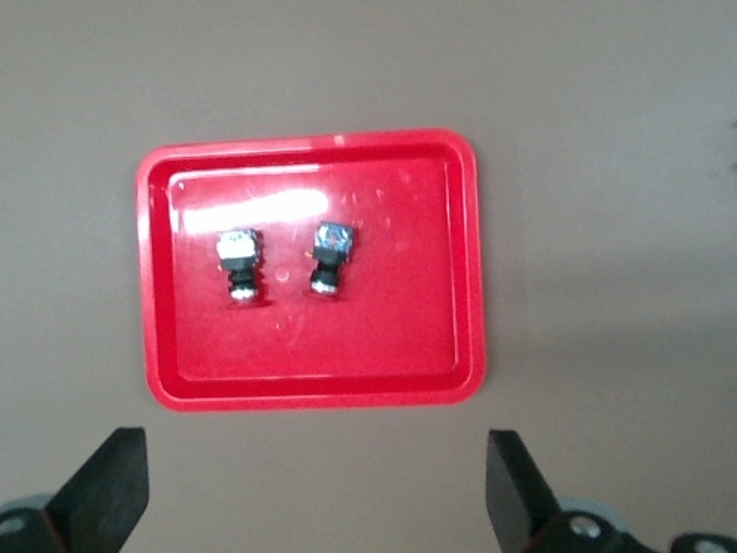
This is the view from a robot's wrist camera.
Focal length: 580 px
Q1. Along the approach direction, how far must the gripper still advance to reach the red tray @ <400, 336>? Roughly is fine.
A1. 16 inches

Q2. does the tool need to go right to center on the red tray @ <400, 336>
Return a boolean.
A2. True

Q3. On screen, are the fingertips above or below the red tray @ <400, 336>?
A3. Below

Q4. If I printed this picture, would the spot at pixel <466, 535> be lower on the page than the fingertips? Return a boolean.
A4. True

